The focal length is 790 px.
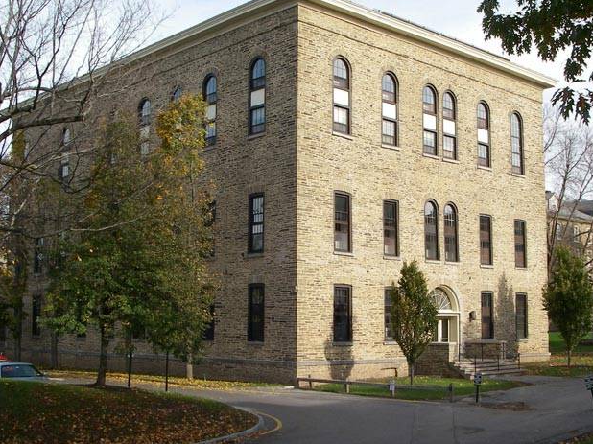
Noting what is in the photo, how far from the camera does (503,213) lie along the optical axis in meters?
38.7

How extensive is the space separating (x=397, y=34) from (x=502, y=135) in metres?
8.63

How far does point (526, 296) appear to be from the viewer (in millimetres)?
39729

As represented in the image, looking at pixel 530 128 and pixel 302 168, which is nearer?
pixel 302 168

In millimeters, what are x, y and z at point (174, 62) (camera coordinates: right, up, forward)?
(-5560, 7242, 35916)

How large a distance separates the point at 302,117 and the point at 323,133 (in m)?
1.22

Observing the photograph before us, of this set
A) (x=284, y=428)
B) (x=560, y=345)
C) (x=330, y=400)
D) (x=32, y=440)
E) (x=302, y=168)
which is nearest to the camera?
(x=32, y=440)

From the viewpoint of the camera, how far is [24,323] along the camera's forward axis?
4577cm

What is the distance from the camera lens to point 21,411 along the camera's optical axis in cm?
1544

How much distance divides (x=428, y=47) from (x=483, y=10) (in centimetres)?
2337

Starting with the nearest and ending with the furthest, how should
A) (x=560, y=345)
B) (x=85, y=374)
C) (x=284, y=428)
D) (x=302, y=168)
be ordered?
(x=284, y=428) < (x=302, y=168) < (x=85, y=374) < (x=560, y=345)

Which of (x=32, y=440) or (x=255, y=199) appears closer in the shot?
(x=32, y=440)

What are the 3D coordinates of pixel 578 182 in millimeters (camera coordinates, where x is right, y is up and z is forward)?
(18928, 2645, 52748)

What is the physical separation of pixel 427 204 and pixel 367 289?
5561 mm

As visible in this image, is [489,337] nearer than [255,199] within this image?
No

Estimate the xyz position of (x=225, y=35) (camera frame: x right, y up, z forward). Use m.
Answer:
(-2.99, 7.94, 33.49)

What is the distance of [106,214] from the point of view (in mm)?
21497

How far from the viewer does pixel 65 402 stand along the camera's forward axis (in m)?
17.0

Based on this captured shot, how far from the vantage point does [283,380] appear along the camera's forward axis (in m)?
29.3

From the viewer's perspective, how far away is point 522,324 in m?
39.5

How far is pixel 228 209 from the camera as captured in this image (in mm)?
32536

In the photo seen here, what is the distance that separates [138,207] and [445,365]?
52.3 ft

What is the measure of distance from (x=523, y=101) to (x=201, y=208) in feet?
66.3
